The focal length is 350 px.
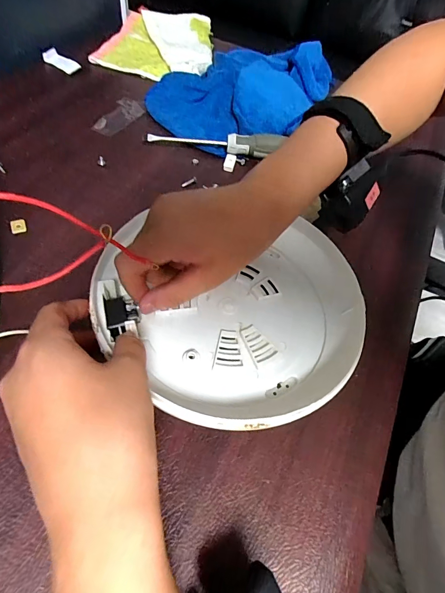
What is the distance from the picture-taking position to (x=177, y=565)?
0.194 meters

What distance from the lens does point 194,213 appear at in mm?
221

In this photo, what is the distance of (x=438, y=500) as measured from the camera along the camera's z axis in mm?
259

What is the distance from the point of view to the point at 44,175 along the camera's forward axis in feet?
1.231

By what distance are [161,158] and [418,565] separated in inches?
18.22

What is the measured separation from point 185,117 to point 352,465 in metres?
0.424

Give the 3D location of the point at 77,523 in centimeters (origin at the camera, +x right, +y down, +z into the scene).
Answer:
(-5.4, 8.5, 12.9)

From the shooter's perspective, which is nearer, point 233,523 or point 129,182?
point 233,523

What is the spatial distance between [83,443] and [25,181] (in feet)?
1.047

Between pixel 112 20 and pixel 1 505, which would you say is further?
pixel 112 20

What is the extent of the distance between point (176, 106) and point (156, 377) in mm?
371

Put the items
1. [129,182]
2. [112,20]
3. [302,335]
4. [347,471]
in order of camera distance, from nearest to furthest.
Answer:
[347,471]
[302,335]
[129,182]
[112,20]

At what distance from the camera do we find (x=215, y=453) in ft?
0.757

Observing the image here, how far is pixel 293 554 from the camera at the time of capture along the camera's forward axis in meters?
0.202

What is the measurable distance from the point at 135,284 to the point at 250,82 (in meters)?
0.378

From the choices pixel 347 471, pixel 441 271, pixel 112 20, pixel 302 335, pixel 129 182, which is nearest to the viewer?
pixel 347 471

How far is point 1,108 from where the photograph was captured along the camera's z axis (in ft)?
1.401

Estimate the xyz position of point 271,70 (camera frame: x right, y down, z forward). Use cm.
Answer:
(6.9, -32.2, 49.3)

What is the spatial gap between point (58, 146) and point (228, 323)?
0.313 meters

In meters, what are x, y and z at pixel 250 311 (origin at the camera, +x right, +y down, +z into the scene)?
(0.023, 0.012, 0.284)

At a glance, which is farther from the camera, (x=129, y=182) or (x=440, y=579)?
(x=129, y=182)

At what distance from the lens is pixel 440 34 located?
0.924 ft

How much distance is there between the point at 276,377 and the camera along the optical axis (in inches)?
10.09
